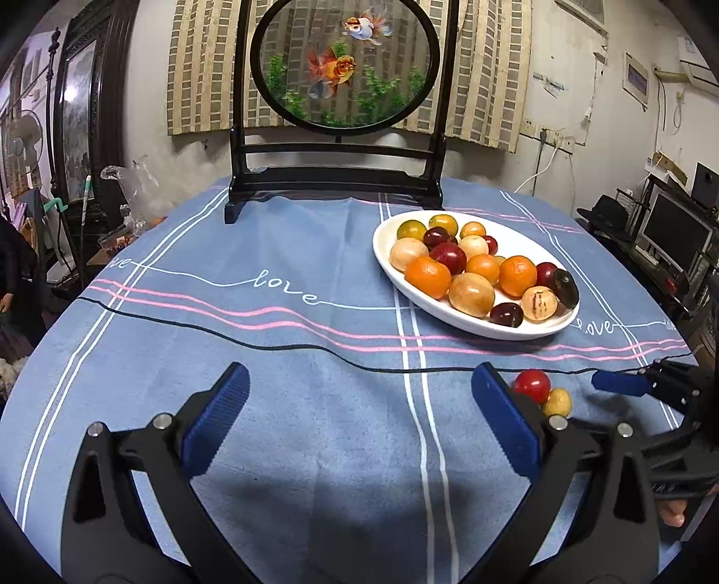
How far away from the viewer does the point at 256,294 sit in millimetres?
243

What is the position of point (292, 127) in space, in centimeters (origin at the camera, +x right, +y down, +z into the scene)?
(-26.4, -62.2, 94.0)

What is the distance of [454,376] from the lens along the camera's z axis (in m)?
0.195

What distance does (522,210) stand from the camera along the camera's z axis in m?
0.498

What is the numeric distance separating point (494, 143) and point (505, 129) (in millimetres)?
76

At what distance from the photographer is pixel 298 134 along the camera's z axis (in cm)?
96.5

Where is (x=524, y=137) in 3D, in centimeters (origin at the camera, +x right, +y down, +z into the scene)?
(71.8, -64.2, 91.7)

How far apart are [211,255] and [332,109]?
0.290m

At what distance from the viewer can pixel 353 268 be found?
0.972 feet

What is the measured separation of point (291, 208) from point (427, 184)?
0.239m

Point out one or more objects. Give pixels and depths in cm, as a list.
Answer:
- dark stand [344, 68]: 33.3 cm
- counter [288, 404]: 16.7 cm

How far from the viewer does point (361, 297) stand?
266 mm

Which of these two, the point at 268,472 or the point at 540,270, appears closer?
the point at 268,472

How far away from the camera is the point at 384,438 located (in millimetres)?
153

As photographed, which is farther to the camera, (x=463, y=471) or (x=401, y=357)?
(x=401, y=357)

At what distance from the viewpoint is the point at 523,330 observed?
0.193m

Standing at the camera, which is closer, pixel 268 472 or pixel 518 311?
pixel 268 472

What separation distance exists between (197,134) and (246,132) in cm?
25.4
